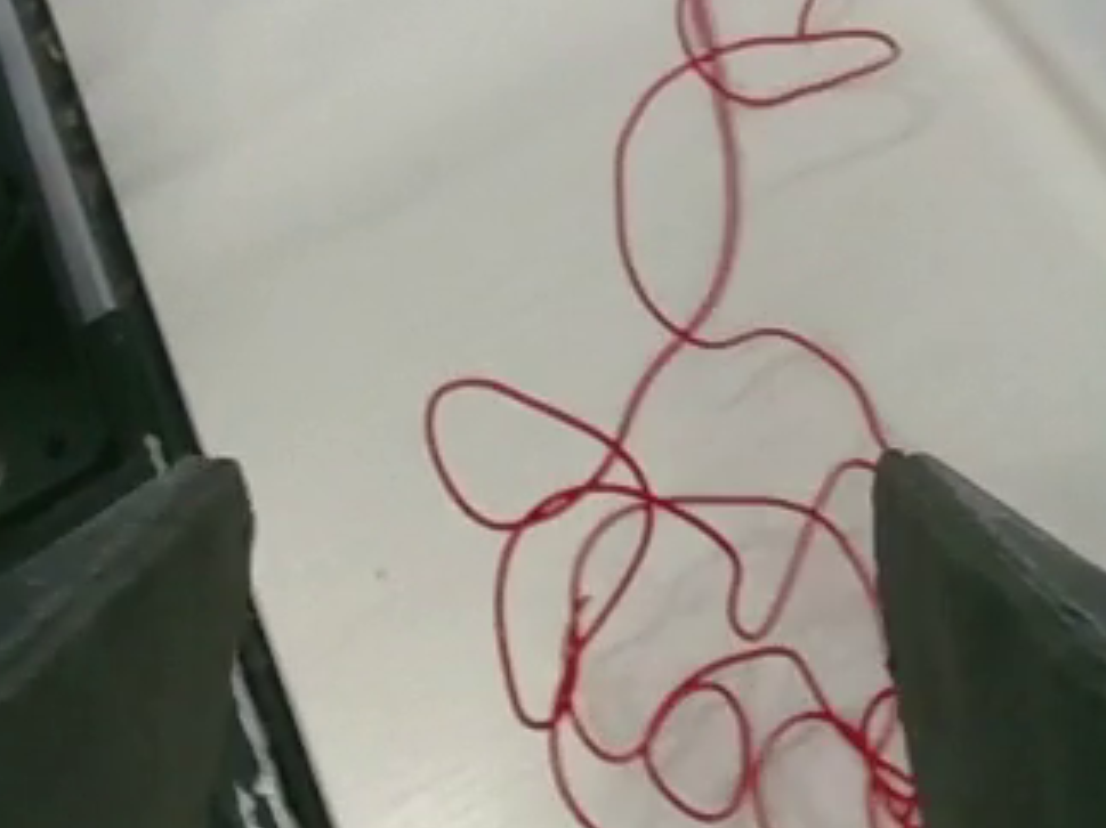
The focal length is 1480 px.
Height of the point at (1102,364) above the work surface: 0.0cm
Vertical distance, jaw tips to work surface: 20.6cm
